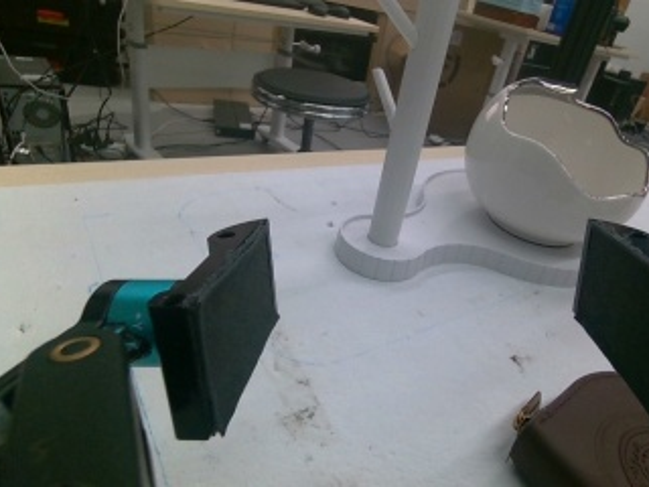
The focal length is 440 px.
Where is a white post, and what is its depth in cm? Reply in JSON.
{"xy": [433, 25], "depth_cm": 22.5}
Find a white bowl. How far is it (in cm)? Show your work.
Position in the image: (558, 173)
Edges: (479, 118), (626, 219)
Apparent span = √((626 − 479)² + (219 − 118)²) = 178 px
Actual span ≈ 12.3 cm
Distance from the camera = focal length × actual span ÷ apparent span = 440 × 12.3 ÷ 178 = 30.4 cm
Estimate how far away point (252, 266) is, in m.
0.090
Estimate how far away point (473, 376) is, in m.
0.223
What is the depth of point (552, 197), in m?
0.288
